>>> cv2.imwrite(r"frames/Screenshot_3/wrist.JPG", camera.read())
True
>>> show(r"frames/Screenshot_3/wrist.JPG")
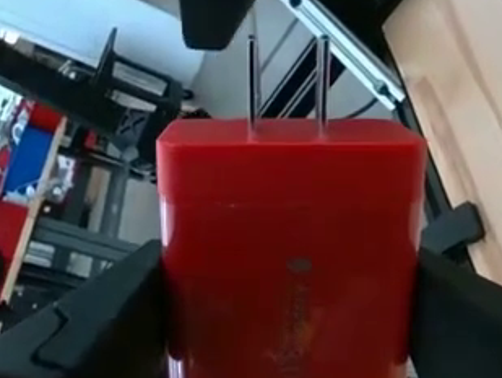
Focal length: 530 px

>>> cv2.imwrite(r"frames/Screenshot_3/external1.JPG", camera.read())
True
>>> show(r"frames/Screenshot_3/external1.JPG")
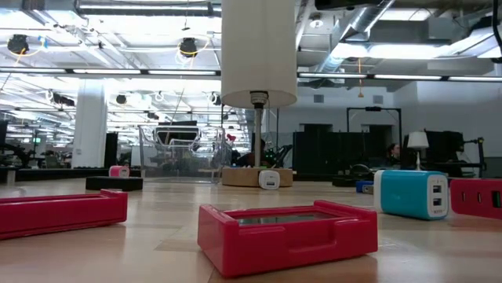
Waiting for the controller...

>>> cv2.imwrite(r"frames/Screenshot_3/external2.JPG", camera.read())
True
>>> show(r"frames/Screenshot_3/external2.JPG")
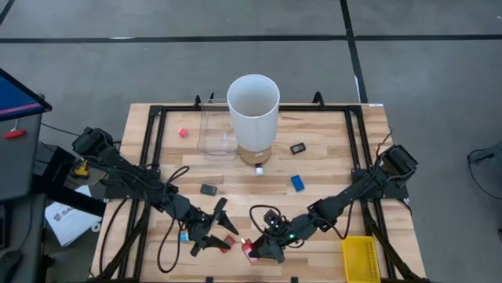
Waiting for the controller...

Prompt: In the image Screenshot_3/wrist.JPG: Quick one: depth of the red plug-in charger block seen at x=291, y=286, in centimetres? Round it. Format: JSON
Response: {"estimate_cm": 9}

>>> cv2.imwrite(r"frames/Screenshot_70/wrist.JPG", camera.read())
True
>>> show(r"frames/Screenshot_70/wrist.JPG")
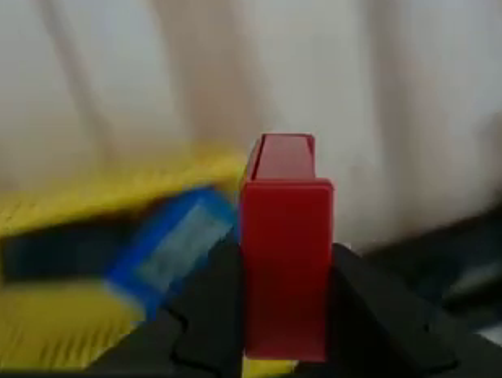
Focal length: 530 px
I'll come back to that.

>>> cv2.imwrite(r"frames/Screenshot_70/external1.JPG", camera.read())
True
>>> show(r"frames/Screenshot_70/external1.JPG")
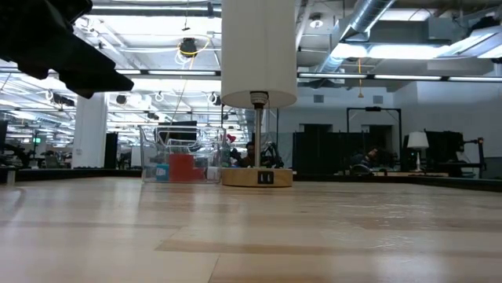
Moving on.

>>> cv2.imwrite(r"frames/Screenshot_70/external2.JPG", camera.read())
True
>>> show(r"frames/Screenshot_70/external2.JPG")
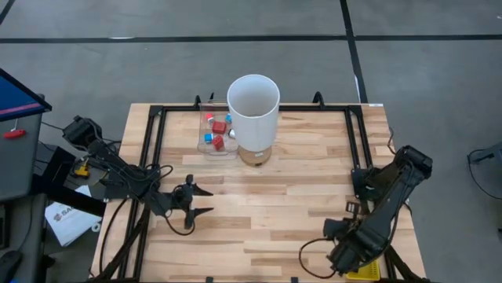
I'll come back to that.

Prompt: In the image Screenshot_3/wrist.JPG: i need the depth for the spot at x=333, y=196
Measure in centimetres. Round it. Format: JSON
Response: {"estimate_cm": 9}

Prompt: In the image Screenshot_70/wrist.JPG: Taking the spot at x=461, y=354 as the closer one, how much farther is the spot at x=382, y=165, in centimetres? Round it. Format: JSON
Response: {"estimate_cm": 22}

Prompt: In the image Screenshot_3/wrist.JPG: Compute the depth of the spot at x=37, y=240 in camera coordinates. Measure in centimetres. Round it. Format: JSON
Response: {"estimate_cm": 318}

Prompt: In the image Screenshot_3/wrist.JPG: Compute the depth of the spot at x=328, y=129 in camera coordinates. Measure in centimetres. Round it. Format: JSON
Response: {"estimate_cm": 10}

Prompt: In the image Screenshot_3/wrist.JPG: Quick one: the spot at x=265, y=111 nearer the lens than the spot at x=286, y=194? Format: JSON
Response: {"estimate": false}

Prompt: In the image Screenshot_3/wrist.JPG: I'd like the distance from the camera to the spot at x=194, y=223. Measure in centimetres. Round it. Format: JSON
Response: {"estimate_cm": 9}

